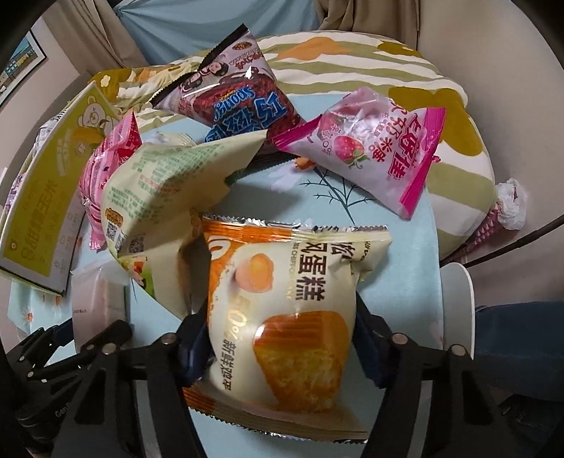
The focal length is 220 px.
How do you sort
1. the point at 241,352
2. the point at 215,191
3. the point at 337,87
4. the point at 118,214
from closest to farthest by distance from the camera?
the point at 241,352 < the point at 118,214 < the point at 215,191 < the point at 337,87

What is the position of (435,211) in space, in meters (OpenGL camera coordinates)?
(0.308, 0.040, -0.360)

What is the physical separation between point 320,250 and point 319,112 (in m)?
0.169

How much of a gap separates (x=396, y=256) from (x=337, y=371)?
86 millimetres

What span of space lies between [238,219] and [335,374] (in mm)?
86

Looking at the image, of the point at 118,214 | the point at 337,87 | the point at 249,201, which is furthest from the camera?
the point at 337,87

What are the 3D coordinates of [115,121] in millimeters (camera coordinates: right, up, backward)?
(-858, 573, -777)

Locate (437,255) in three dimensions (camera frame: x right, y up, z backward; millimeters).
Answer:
(100, -16, -114)

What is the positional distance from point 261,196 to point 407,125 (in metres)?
0.119

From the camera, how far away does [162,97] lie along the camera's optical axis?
0.146 metres

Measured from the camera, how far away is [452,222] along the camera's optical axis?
1.171 feet

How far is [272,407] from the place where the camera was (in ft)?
0.202

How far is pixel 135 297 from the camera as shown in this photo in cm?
15.1

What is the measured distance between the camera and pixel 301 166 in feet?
0.552

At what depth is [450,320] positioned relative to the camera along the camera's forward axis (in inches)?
3.33

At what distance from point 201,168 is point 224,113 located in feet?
0.182

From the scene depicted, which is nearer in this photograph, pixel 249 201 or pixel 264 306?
pixel 264 306

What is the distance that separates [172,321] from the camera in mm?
136

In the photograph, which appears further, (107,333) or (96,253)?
(96,253)

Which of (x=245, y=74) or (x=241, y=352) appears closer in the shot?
(x=241, y=352)

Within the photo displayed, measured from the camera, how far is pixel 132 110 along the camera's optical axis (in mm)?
758

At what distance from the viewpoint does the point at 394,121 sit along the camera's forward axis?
0.383 feet

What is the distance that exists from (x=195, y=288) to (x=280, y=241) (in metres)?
0.082
